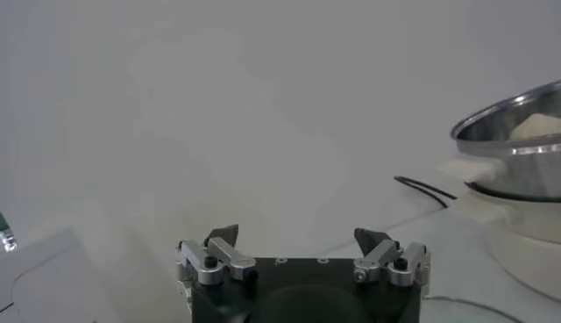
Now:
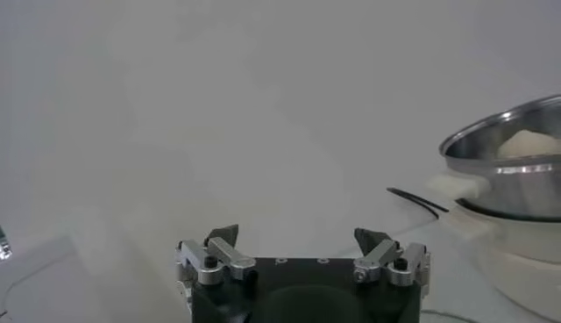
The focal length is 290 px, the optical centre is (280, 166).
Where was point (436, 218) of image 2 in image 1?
[444, 207]
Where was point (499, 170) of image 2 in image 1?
[514, 151]
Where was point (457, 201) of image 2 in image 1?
[469, 185]
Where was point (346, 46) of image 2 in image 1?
[352, 32]
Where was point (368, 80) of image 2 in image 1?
[374, 67]
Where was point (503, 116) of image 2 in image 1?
[516, 100]
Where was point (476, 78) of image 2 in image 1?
[484, 64]
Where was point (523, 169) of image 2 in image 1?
[539, 149]
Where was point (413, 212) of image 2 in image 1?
[420, 201]
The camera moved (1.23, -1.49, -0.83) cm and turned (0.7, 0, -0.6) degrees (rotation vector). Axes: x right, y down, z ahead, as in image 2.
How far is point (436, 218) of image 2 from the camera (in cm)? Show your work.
In image 1: (444, 207)
Lens distortion: small
With the camera's turn undone = (444, 207) rotated by (-0.7, 0, 0.6) degrees = (444, 212)
Shift in x = 444 - 436 = 8 px, too small to triangulate
Depth by eye ~ 71.7 cm
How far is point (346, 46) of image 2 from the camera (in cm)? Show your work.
In image 1: (352, 32)
Lens distortion: small
With the camera's turn undone = (352, 32) rotated by (-0.7, 0, 0.6) degrees = (353, 37)
Shift in y = 37 - 46 = -9 px, too small to triangulate
Depth by eye ~ 60.9 cm
